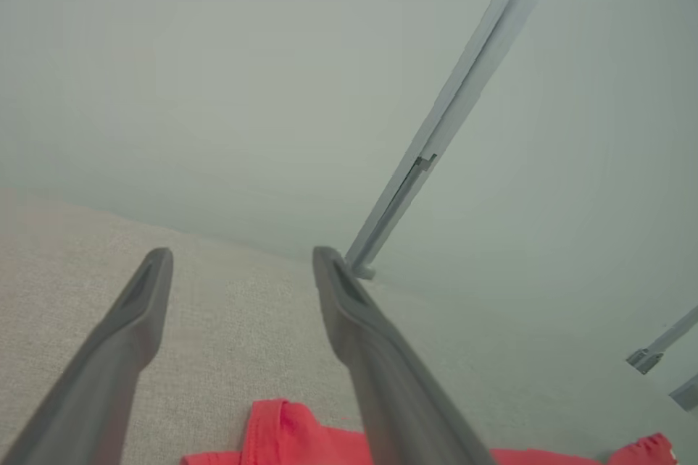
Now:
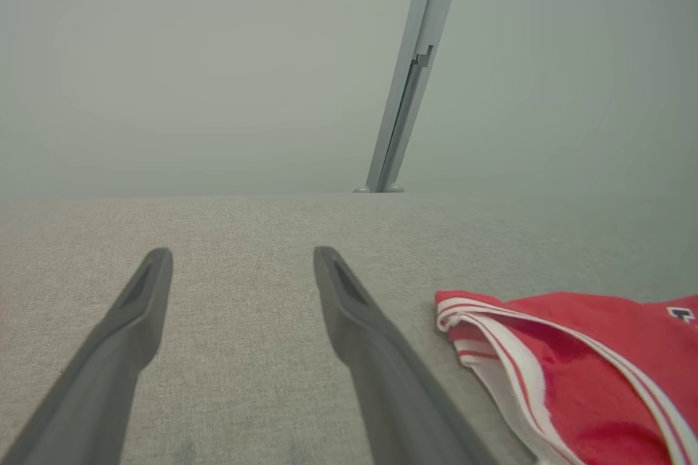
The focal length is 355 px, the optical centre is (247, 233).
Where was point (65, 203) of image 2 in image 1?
[65, 210]
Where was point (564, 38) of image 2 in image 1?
[549, 181]
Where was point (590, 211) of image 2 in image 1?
[535, 350]
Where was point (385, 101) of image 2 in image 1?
[382, 189]
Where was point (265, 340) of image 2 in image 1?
[232, 418]
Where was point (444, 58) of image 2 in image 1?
[443, 168]
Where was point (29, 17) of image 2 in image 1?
[81, 15]
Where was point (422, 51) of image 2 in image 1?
[426, 157]
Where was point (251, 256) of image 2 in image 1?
[234, 322]
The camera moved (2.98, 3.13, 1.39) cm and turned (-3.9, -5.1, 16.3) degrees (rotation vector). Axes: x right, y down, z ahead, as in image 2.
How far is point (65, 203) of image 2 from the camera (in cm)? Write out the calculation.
In image 1: (65, 210)
Lens distortion: small
Corrected for the turn = (65, 210) rotated by (3.9, 5.1, -16.3) degrees = (100, 233)
Parallax in x = 100 - 65 = 35 px
Pixels from centre = 100 - 247 = -147 px
Depth = (focal length * move right - pixels from centre * move ahead) / parallax = (355 * 2.98 - (-147) * 1.39) / 35 = (1057.9 - (-204.33)) / 35 = 1262.23 / 35 = 36.1 cm
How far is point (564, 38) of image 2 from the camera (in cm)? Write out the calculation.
In image 1: (549, 181)
Lens distortion: too large to triangulate
Depth by eye: about 60.6 cm
